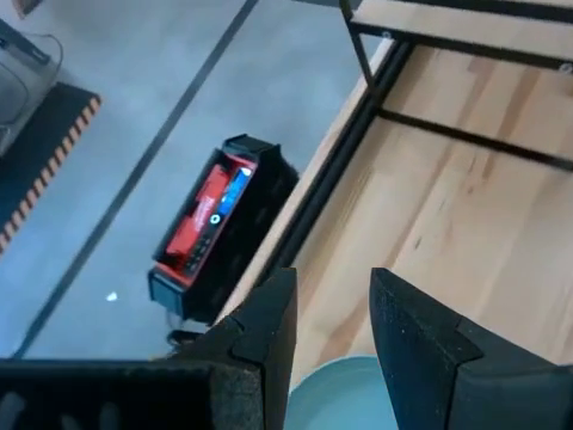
Compute the depth of the surface at [276, 204] in camera coordinates.
=> Somewhere near 1.19 metres.
Compute the depth of the surface at [561, 118] in camera coordinates.
=> Somewhere near 0.37 metres.
Compute the depth of the surface at [390, 47] in camera coordinates.
=> Somewhere near 0.45 metres.
